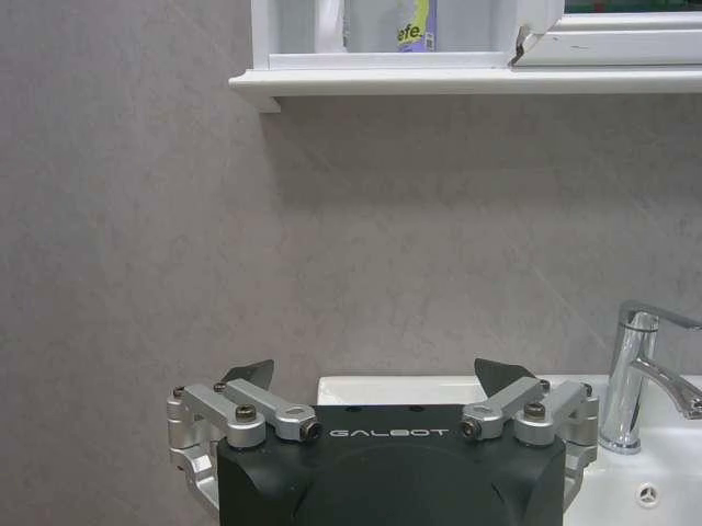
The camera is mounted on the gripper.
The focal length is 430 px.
distance from camera to the point at column 146, row 205? Use inches. A rough figure will do. Write numbers in words. -> Twenty-three inches
i need the depth for the point at column 132, row 83
Use inches. A rough figure will do. Write numbers in words. -> Twenty-two inches
Range to the point at column 200, row 339? Use inches. A rough figure will do. Write numbers in words. -> Twenty-four inches
how far away is the point at column 24, row 144 from the point at column 200, row 339
Use inches. A rough figure will do. Write numbers in words. -> Fourteen inches
